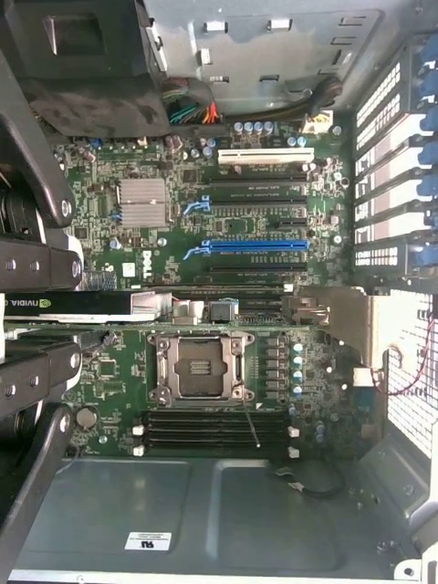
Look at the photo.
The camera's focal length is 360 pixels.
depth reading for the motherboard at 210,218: 13 inches.
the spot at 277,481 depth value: 12 inches.
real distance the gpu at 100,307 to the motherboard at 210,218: 9 inches.
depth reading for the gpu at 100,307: 5 inches.
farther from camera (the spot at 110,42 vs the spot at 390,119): The spot at 390,119.
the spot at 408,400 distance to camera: 11 inches.
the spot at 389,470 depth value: 10 inches.
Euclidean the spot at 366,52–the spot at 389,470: 12 inches.
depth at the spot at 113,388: 14 inches.
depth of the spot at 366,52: 9 inches.
